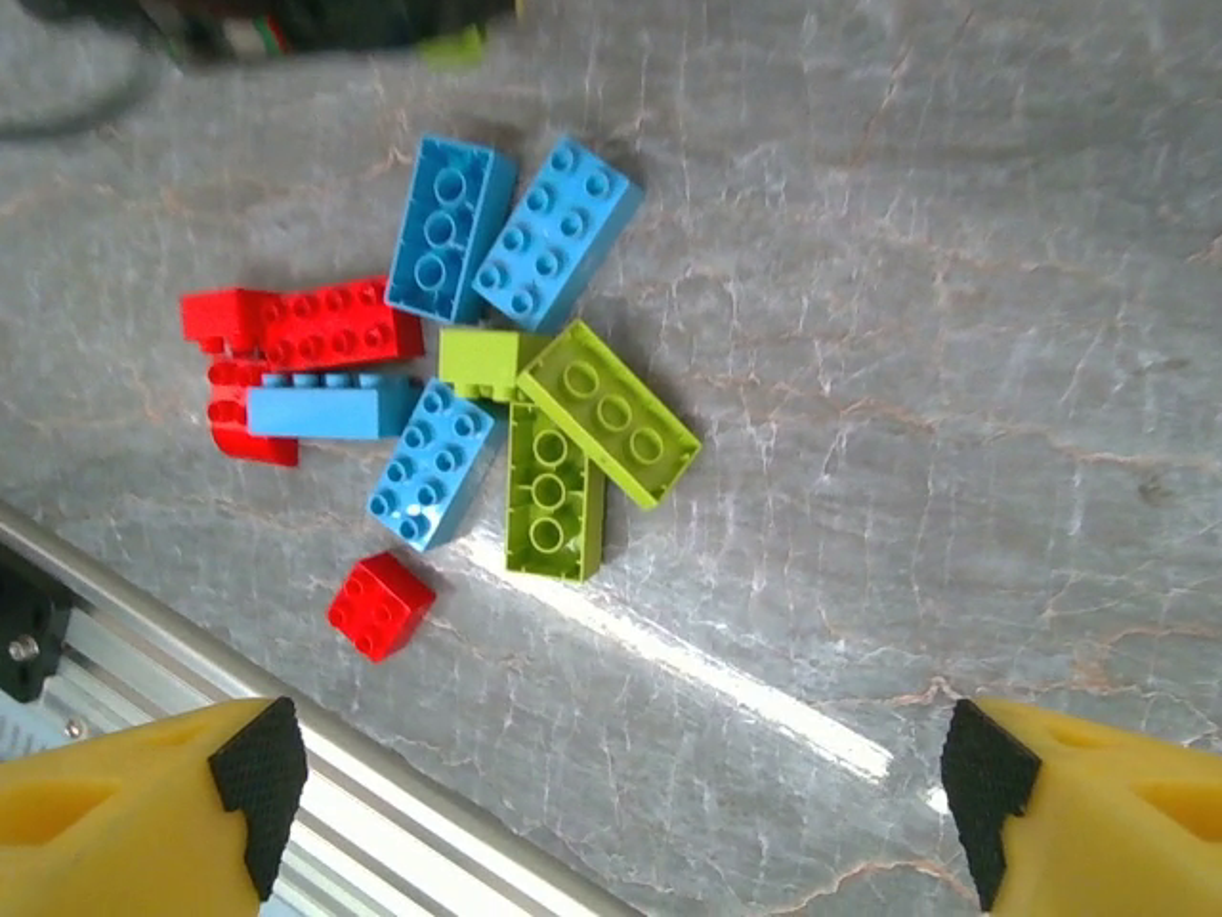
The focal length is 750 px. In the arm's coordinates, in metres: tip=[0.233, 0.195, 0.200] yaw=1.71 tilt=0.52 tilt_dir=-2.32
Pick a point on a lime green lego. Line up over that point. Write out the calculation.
Lime green lego: pixel (583, 386)
Where the gripper would land: (798, 524)
Gap right in the image ≈ -0.070 m
Gap up in the image ≈ 0.048 m
Image right, in the arm's axes = (cos(yaw), sin(yaw)) = (cos(1.71), sin(1.71)) = (-0.139, 0.990)
Image up, in the arm's axes = (-sin(yaw), cos(yaw)) = (-0.990, -0.139)
Move = gap right * image right + gap up * image up = -0.070 * (-0.139, 0.990) + 0.048 * (-0.990, -0.139) = (-0.038, -0.076) m
New position = tip + move = (0.233, 0.195) + (-0.038, -0.076) = (0.195, 0.119) m
Length of the move = sqrt((-0.038)^2 + (-0.076)^2) = 0.085 m
Lined up to begin with (within 0.02 m)? 0.085 >= 0.02, so no
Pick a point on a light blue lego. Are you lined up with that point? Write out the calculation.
Light blue lego: pixel (302, 405)
Where the gripper would land: (798, 524)
Gap right in the image ≈ -0.186 m
Gap up in the image ≈ 0.042 m
Image right, in the arm's axes = (cos(yaw), sin(yaw)) = (cos(1.71), sin(1.71)) = (-0.139, 0.990)
Image up, in the arm's axes = (-sin(yaw), cos(yaw)) = (-0.990, -0.139)
Move = gap right * image right + gap up * image up = -0.186 * (-0.139, 0.990) + 0.042 * (-0.990, -0.139) = (-0.016, -0.190) m
New position = tip + move = (0.233, 0.195) + (-0.016, -0.190) = (0.217, 0.005) m
Length of the move = sqrt((-0.016)^2 + (-0.190)^2) = 0.191 m
Lined up (within 0.02 m)? 0.191 >= 0.02, so no
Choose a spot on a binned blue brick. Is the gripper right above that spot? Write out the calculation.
Binned blue brick: pixel (562, 230)
Where the gripper would land: (798, 524)
Gap right in the image ≈ -0.078 m
Gap up in the image ≈ 0.103 m
Image right, in the arm's axes = (cos(yaw), sin(yaw)) = (cos(1.71), sin(1.71)) = (-0.139, 0.990)
Image up, in the arm's axes = (-sin(yaw), cos(yaw)) = (-0.990, -0.139)
Move = gap right * image right + gap up * image up = -0.078 * (-0.139, 0.990) + 0.103 * (-0.990, -0.139) = (-0.091, -0.092) m
New position = tip + move = (0.233, 0.195) + (-0.091, -0.092) = (0.142, 0.103) m
Length of the move = sqrt((-0.091)^2 + (-0.092)^2) = 0.129 m
Lined up (within 0.02 m)? 0.129 >= 0.02, so no
